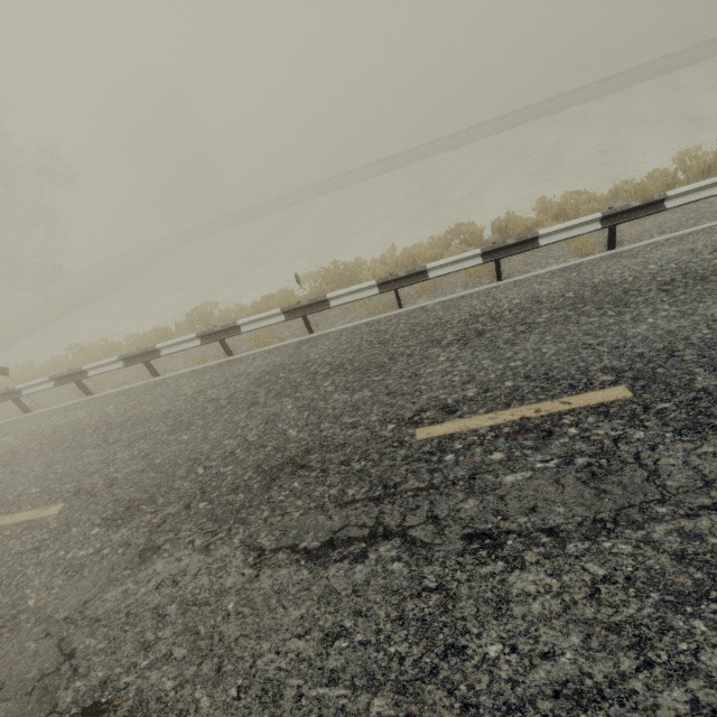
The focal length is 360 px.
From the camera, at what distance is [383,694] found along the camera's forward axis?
237 centimetres

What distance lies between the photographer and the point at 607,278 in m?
5.67

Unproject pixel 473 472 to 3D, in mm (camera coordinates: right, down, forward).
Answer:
(1115, 1105, 3482)

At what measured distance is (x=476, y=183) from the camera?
18.8 metres

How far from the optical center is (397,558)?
9.98ft

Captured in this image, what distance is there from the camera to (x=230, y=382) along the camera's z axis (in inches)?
269

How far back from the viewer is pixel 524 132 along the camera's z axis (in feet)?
96.2

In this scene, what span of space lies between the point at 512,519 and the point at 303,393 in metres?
3.49

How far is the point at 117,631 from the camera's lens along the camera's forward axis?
3316 mm

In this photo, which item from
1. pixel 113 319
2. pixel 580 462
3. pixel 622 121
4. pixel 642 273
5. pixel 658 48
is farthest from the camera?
pixel 658 48

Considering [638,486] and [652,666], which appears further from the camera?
[638,486]

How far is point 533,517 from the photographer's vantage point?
296 centimetres

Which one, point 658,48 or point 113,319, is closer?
point 113,319

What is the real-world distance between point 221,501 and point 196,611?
46.3 inches

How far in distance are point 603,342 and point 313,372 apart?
4.18 metres

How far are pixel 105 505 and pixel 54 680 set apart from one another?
2.04 meters

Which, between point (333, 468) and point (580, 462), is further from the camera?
point (333, 468)

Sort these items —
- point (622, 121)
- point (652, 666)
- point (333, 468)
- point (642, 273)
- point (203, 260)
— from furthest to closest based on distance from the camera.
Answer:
point (203, 260) > point (622, 121) > point (642, 273) > point (333, 468) > point (652, 666)

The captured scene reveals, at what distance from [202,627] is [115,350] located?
1207 centimetres

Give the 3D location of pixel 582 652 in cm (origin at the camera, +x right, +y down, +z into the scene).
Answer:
(139, 183, 223)

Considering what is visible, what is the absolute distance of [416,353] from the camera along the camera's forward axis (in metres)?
5.57
